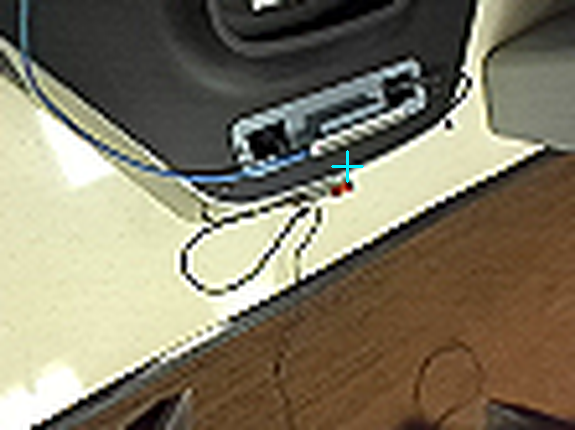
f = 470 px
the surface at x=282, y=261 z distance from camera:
924 mm.
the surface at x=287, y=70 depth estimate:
439 mm.
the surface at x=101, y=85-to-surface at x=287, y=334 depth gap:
620 mm.
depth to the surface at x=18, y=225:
680 mm.
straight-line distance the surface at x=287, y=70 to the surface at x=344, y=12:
107 mm.
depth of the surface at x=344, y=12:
490 mm.
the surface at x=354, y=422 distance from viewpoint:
1127 mm.
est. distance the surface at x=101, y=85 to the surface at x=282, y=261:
605 mm.
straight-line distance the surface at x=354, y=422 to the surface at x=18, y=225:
861 mm.
